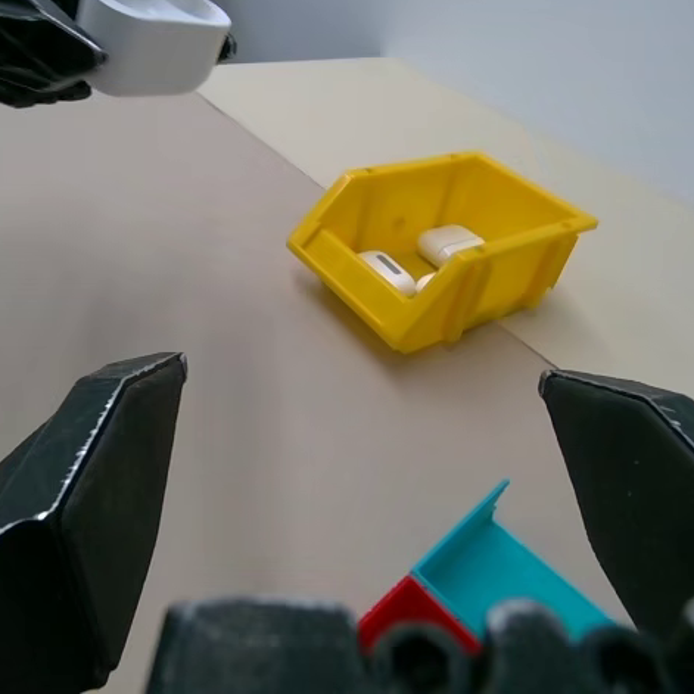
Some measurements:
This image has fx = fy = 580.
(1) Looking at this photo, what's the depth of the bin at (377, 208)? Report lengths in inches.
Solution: I'd say 16.3 inches.
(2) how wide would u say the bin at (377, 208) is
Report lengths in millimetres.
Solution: Around 140 millimetres, I'd say.
